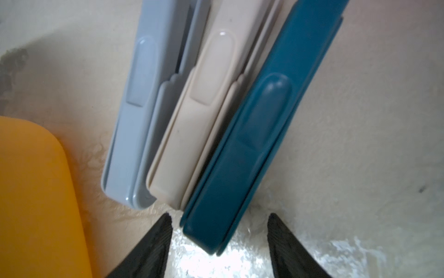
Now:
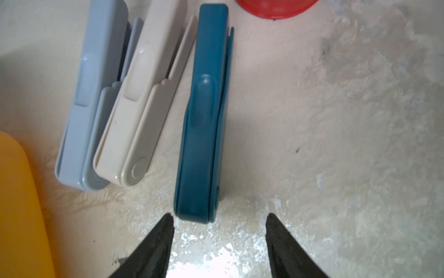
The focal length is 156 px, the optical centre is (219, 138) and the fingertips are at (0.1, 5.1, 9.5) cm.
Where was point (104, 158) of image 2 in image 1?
[161, 176]
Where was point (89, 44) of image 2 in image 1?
[148, 24]
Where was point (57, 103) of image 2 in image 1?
[100, 94]
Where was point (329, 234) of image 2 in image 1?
out of view
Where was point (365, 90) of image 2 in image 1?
out of view
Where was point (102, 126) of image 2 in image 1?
[160, 133]
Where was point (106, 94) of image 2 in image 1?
[165, 91]
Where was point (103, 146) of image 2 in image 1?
[160, 162]
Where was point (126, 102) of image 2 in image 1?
[193, 105]
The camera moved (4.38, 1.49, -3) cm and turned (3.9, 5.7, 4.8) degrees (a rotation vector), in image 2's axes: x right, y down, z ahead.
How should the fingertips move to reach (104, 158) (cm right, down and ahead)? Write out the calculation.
Match in image 1: (161, 176)
Lens distortion: small
Corrected for the turn = (161, 176) rotated by (-3.9, -5.7, -4.8) degrees = (145, 195)
Shift in x = 145 - 104 = 41 px
Pixels from centre = 145 - 219 = -74 px
Depth = (focal length * move right - pixels from centre * move ahead) / shift = (156 * 4.38 - (-74) * (-3)) / 41 = (683.28 - 222) / 41 = 461.28 / 41 = 11.3 cm
Right of the camera = (x - centre x) * depth / focal length = (104 - 219) * 11.3 / 156 = -8.3 cm
Down from the camera = (y - centre y) * depth / focal length = (158 - 138) * 11.3 / 156 = 1.4 cm
Offset = (right, down, depth) - fingertips = (-8.3, 1.4, 11.3) - (0.1, 5.1, 9.5) = (-8.4, -3.7, 1.8) cm
Between the fingers? no
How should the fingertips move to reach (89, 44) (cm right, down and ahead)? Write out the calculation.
Match in image 1: (148, 24)
Lens distortion: small
Corrected for the turn = (148, 24) rotated by (-3.9, -5.7, -4.8) degrees = (123, 41)
Shift in x = 123 - 89 = 34 px
Pixels from centre = 123 - 219 = -96 px
Depth = (focal length * move right - pixels from centre * move ahead) / shift = (156 * 4.38 - (-96) * (-3)) / 34 = (683.28 - 288) / 34 = 395.28 / 34 = 11.6 cm
Right of the camera ≈ -9.7 cm
Down from the camera ≈ -6.5 cm
Offset = (right, down, depth) - fingertips = (-9.7, -6.5, 11.6) - (0.1, 5.1, 9.5) = (-9.8, -11.6, 2.1) cm
Between the fingers? no
